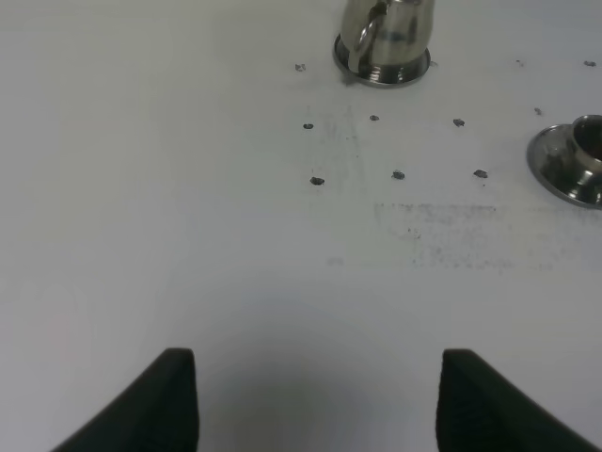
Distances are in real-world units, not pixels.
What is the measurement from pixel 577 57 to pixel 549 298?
0.976 feet

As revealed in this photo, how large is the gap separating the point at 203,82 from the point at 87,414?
11.77 inches

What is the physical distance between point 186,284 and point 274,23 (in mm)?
304

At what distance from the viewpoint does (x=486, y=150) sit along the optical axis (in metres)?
0.501

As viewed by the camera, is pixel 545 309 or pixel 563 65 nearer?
pixel 545 309

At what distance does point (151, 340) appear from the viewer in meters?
0.372

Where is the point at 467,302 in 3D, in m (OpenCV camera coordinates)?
(0.119, 0.057, 0.409)

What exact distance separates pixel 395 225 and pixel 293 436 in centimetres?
17.7

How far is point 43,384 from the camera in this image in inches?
13.78

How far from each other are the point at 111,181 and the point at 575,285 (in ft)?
1.172

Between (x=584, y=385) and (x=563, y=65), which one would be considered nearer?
(x=584, y=385)

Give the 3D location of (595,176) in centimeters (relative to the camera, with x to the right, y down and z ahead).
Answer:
(23.7, -3.7, 46.3)

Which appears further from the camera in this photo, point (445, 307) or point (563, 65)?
point (563, 65)

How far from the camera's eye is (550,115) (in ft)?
1.755

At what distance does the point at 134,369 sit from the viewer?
36.0 centimetres

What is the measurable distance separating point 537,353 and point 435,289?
7.9cm

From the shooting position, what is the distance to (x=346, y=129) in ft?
1.637

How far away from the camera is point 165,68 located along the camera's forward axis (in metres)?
0.522

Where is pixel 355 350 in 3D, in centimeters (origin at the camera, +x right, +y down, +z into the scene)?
(3.7, 8.5, 38.0)

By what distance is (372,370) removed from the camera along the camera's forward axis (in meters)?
0.374

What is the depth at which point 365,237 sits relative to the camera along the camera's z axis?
17.07 inches
